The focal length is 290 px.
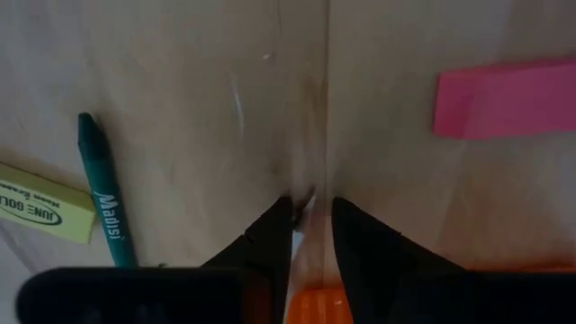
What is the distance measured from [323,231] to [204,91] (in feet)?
0.219

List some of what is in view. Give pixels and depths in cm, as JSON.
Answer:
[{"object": "yellow eraser", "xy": [40, 204], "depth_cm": 10.2}, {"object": "pink eraser", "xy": [506, 97], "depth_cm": 7.8}, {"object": "green crayon", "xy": [104, 198], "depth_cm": 9.9}]

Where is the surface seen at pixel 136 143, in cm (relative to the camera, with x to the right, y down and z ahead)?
(-5.0, -0.7, 9.4)

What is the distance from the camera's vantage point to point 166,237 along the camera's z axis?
0.382ft

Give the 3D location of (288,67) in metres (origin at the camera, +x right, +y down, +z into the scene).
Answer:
(0.000, -0.027, 0.080)

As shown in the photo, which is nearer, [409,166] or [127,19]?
[127,19]

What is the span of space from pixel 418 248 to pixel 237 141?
0.195ft

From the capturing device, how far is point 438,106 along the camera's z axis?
0.083 meters

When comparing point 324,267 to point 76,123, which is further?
point 324,267

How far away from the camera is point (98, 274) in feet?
0.115

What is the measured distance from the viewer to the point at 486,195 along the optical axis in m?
0.102

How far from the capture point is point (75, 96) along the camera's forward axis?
0.086 meters

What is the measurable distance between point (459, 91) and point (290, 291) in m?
0.105

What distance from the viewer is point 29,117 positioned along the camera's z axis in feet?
0.294

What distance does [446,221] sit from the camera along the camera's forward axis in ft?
0.357

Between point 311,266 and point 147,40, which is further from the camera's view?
point 311,266

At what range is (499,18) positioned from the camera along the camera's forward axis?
0.072m

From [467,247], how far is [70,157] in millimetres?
150
